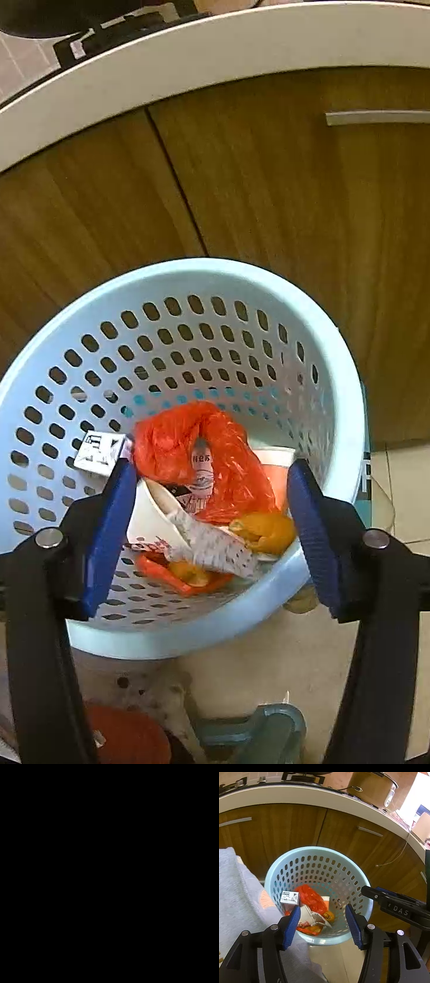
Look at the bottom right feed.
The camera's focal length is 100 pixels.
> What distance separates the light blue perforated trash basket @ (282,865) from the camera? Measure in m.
0.254m.
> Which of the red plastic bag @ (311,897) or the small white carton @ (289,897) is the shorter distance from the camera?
The small white carton.
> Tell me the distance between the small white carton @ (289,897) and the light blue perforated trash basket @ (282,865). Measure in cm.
9.3cm.
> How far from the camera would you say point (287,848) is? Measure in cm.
34.8cm.
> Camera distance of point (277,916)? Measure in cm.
12.6cm.
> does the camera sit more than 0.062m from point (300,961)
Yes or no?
Yes.
